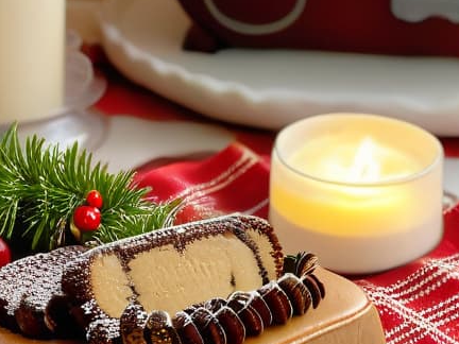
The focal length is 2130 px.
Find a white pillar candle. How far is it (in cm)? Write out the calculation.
Position in the image: (356, 191)
Edge pixels: (271, 174), (441, 209)
Apparent size = √((441 − 271)² + (209 − 174)²) = 174 px
Physical size ≈ 8.2 cm
Distance = focal length × physical size / apparent size = 2130 × 8.2 / 174 = 100.4 cm
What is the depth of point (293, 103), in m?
1.144
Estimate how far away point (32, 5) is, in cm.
110.6
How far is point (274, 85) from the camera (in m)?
1.166
